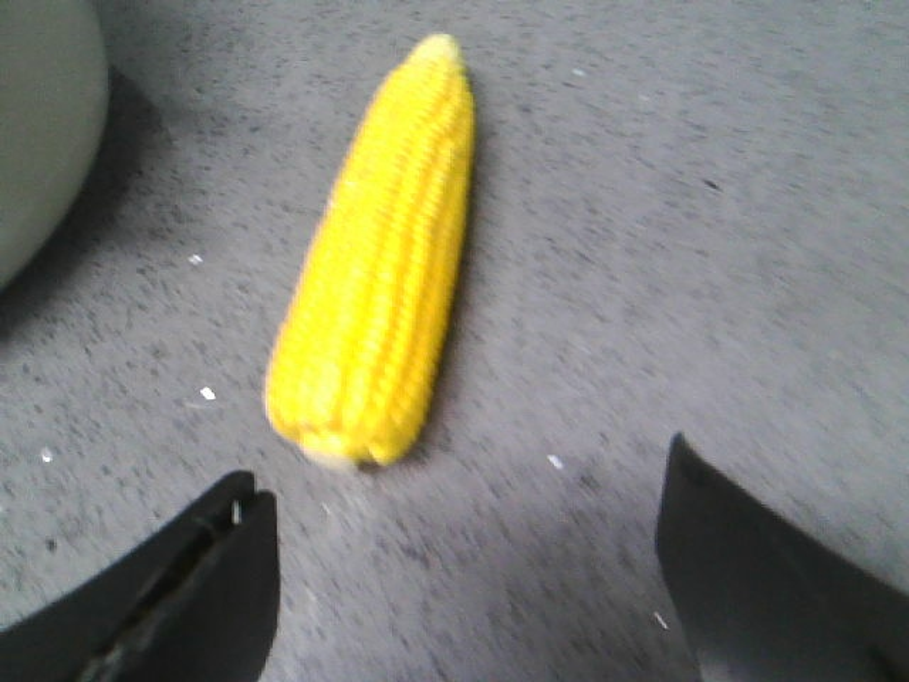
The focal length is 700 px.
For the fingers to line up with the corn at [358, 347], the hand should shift 3.2cm to the left.
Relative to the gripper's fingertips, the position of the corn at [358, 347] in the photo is higher.
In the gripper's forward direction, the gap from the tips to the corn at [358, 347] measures 9.9cm.
